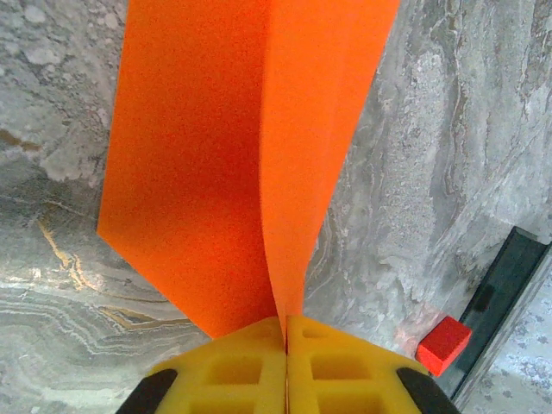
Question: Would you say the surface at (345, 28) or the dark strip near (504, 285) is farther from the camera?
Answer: dark strip near (504, 285)

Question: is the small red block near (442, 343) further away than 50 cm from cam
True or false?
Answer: False.

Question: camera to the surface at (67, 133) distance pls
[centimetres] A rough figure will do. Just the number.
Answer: 8

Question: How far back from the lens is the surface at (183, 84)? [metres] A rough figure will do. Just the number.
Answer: 0.09

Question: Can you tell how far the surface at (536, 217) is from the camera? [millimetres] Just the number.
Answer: 489

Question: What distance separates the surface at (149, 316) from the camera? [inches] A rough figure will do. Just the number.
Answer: 5

